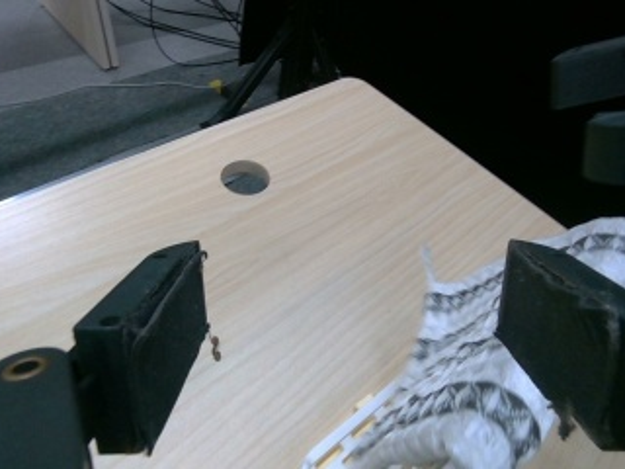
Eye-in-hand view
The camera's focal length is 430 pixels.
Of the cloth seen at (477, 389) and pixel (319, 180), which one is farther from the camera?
pixel (319, 180)
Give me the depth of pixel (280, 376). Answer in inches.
approx. 12.3 inches
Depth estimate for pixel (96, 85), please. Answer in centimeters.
approx. 146.6 centimeters
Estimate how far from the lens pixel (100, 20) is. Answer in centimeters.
approx. 139.2 centimeters
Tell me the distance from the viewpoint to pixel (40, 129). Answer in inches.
approx. 51.0 inches
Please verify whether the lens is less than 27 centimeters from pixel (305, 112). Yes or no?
no
